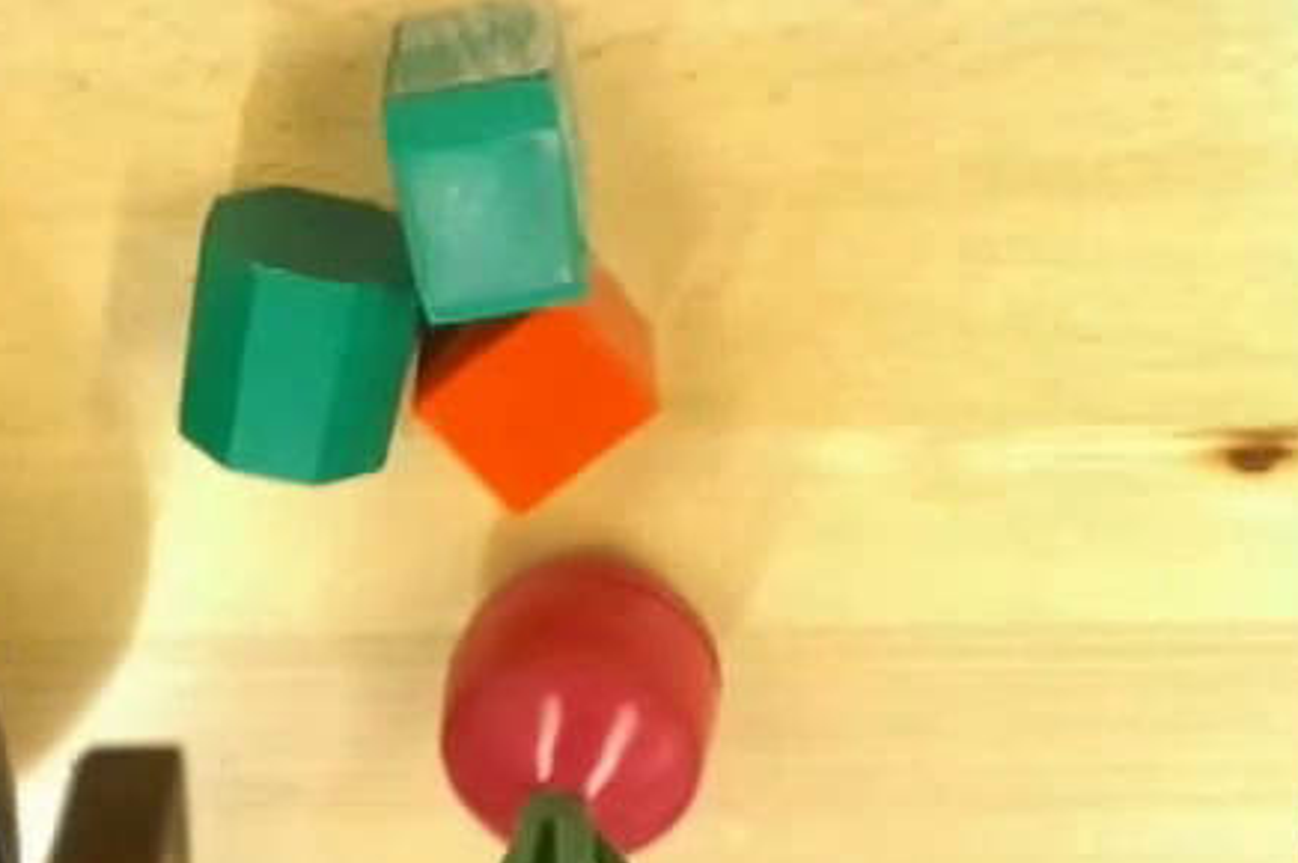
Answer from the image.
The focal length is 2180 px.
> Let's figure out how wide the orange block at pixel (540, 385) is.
Approximately 4 centimeters.
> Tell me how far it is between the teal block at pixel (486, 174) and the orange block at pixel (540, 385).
Approximately 5 centimeters.
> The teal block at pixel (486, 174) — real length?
Approximately 5 centimeters.
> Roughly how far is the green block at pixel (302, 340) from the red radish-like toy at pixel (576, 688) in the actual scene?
Approximately 8 centimeters.
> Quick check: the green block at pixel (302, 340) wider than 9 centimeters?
No.
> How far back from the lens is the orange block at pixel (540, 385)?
Approximately 39 centimeters.
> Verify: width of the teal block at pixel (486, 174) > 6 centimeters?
No.
